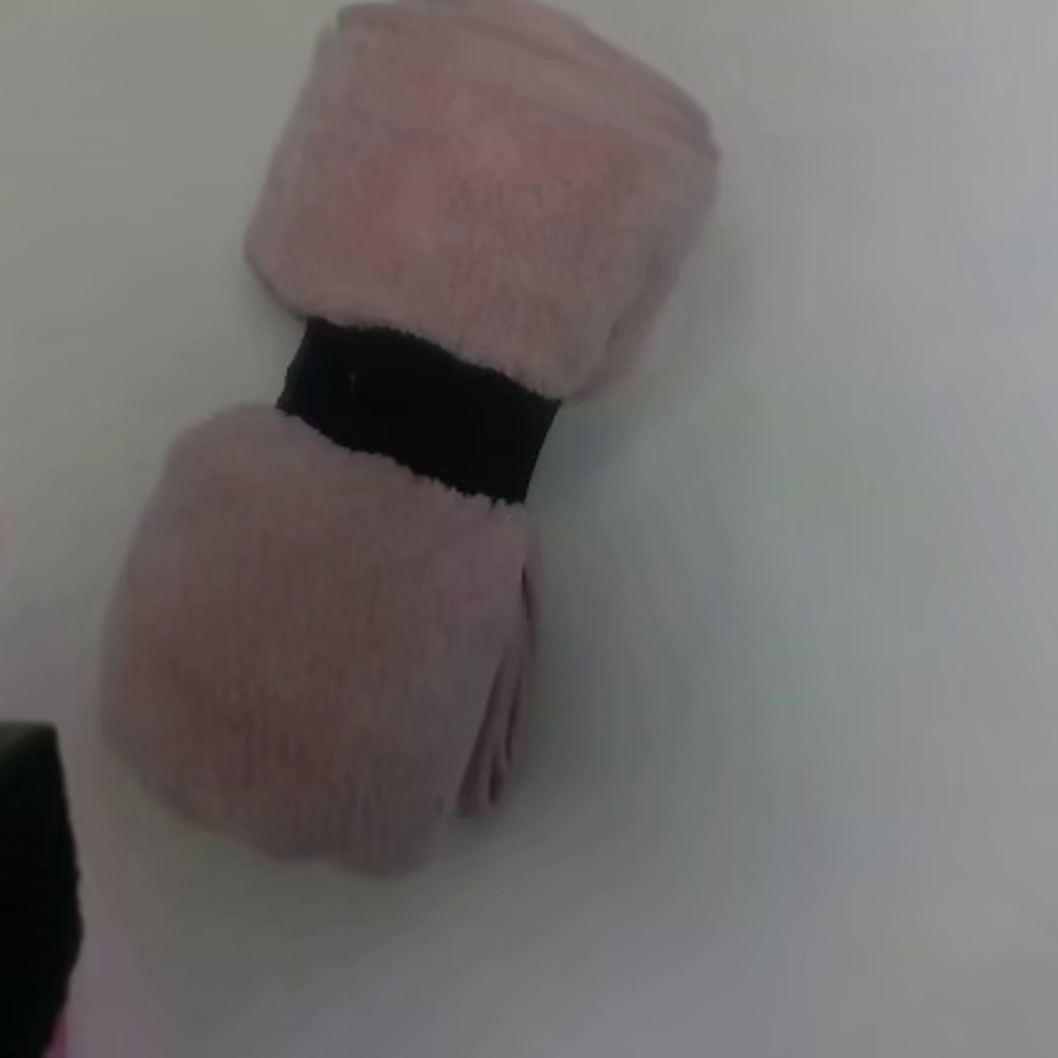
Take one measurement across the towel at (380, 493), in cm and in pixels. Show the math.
Physical size: about 17.2 cm
Endpoints: (258, 847), (548, 8)
Size in the image = sqrt((548 - 258)^2 + (847 - 8)^2) = 888 px
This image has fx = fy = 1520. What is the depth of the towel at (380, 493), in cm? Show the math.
Distance = focal length * physical size / size in the image = 1520 * 17.2 / 888 = 29.4 cm
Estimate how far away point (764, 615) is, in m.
0.34
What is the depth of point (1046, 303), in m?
0.33
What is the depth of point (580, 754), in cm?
35.1
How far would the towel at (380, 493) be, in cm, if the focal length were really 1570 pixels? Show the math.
Distance = focal length * physical size / size in the image = 1570 * 17.2 / 888 = 30.4 cm
